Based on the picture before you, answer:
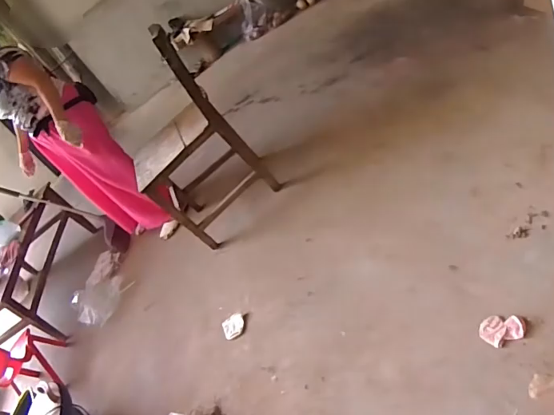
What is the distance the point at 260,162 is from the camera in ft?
7.647

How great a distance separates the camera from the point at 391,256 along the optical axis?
1619 millimetres

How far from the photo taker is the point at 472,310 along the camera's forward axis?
1295 millimetres

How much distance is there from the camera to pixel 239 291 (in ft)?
6.404

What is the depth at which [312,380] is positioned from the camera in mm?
1458

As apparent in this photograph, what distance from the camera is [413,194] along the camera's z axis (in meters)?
1.764

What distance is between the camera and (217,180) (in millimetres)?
2761

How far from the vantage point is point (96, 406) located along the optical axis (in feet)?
6.856

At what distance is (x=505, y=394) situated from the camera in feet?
3.539
